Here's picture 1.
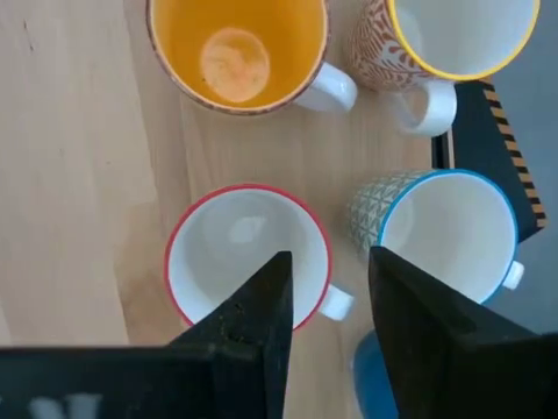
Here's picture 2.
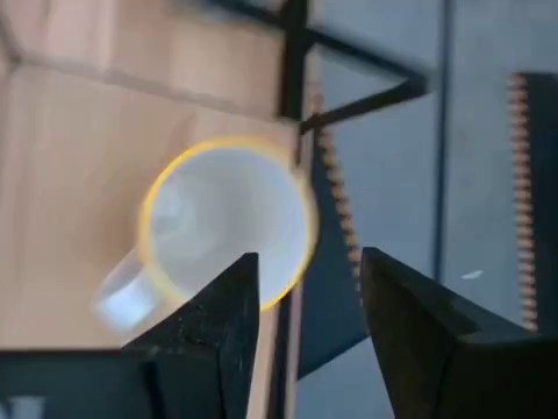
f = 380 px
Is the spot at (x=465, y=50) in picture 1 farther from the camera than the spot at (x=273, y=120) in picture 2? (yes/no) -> No
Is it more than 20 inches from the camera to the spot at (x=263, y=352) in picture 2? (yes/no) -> No
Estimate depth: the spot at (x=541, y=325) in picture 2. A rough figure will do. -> ~80 inches
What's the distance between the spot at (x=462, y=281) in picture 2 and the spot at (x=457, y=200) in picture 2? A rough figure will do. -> ~15 inches
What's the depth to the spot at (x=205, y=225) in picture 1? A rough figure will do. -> ~7 inches
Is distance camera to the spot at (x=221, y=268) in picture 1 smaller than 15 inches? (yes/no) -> Yes
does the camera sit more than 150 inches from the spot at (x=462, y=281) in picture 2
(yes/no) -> No
